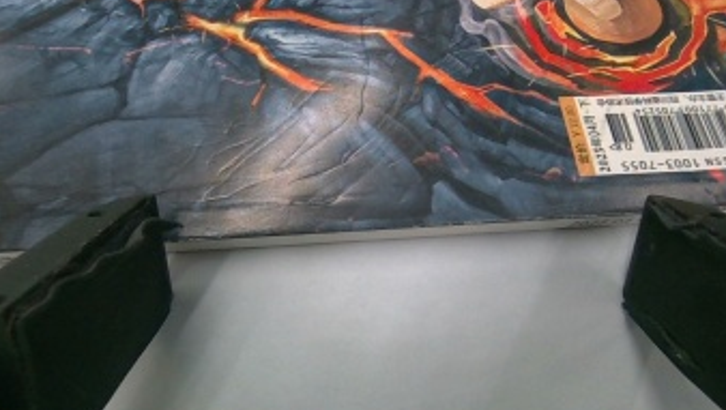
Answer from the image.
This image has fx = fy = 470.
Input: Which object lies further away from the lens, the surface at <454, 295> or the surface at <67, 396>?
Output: The surface at <454, 295>.
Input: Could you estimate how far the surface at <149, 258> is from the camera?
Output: 0.077 m.
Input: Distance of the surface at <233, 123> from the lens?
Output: 0.099 m.
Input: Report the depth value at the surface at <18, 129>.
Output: 0.099 m.
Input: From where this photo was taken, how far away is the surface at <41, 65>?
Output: 0.106 m.
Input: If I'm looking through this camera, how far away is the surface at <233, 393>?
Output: 0.089 m.
